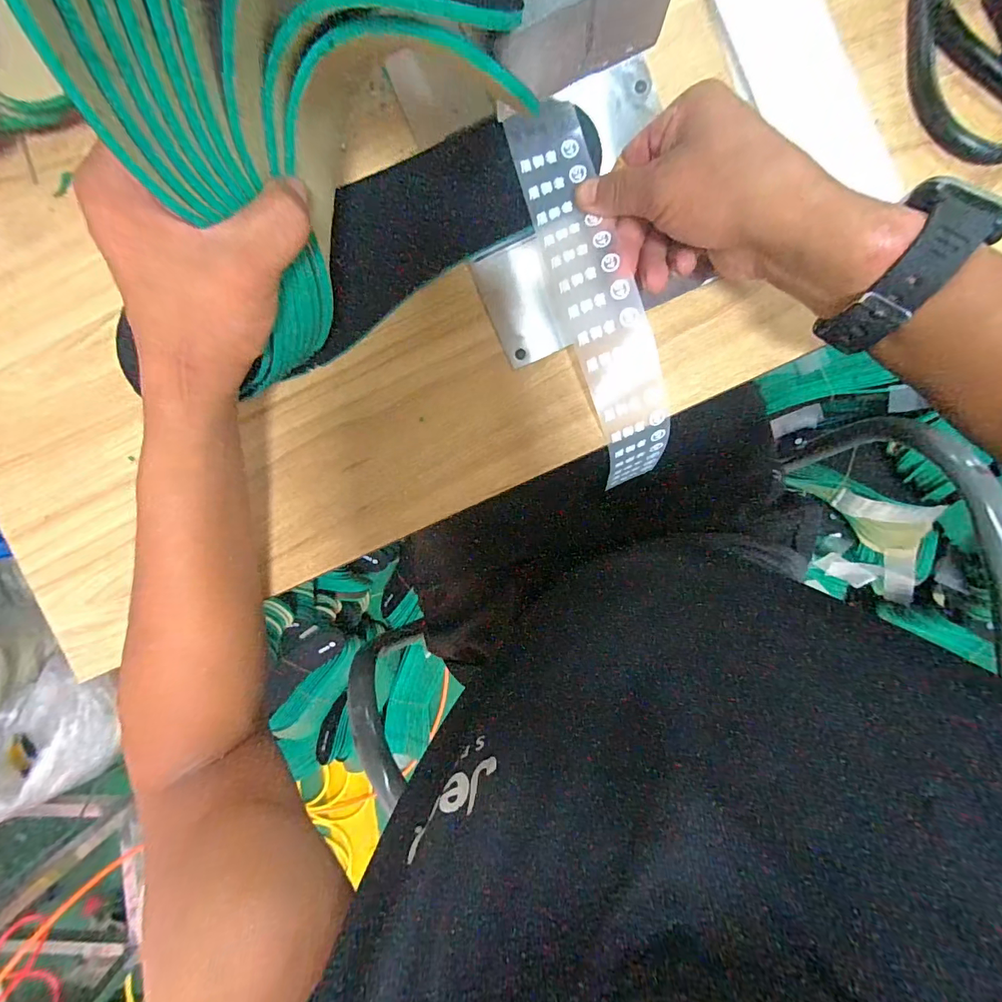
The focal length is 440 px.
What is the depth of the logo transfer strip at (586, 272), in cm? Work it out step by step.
Endpoints: (540, 106), (648, 470)
Real size ≈ 25.1 cm
Apparent size = √((648 - 540)² + (470 - 106)²) = 380 px
Distance from the camera = focal length × real size / apparent size = 440 × 25.1 / 380 = 29.1 cm
